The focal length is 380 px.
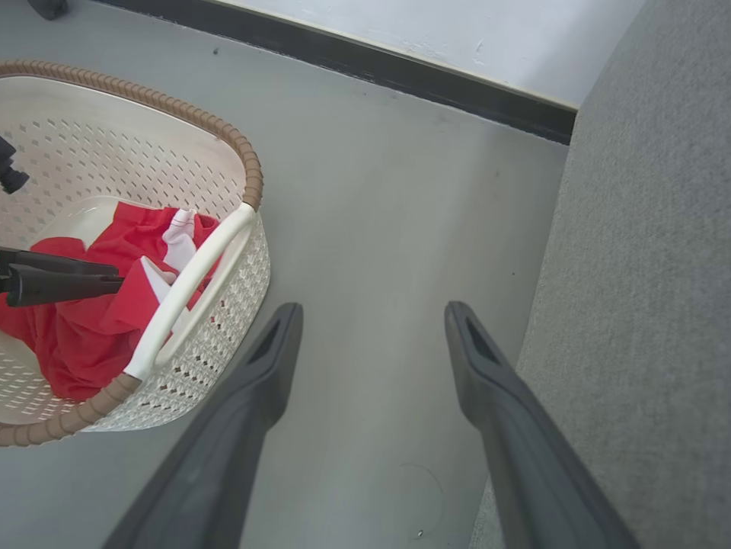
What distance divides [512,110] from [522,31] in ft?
0.29

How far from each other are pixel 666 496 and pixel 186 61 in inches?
26.05

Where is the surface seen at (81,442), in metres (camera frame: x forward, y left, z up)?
(0.318, 0.248, -0.146)

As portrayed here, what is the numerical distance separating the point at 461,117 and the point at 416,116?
58 millimetres

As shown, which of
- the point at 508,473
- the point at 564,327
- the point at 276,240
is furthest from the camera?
the point at 276,240

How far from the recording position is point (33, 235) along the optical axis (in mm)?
385

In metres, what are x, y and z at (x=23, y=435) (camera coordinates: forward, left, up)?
(0.173, 0.164, -0.076)

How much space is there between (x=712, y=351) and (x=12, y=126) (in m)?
0.49

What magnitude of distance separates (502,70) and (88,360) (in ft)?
1.64

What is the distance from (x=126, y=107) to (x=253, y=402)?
32.2cm

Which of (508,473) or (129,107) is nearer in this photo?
(508,473)

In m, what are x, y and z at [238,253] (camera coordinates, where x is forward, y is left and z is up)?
(0.246, 0.081, 0.013)

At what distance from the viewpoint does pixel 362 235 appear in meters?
0.41

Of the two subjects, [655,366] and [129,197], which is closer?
[655,366]

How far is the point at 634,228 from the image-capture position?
0.14 metres

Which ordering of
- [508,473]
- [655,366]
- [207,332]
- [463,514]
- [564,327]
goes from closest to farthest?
[508,473] → [655,366] → [564,327] → [207,332] → [463,514]

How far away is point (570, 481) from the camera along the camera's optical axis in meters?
0.06

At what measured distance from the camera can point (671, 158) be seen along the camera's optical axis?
0.452 ft

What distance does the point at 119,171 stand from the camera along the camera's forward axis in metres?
0.38

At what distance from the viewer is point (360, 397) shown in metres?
0.33

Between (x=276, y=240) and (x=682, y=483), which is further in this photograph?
(x=276, y=240)

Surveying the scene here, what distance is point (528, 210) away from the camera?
0.41m

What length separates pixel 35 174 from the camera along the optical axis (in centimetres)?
37.1
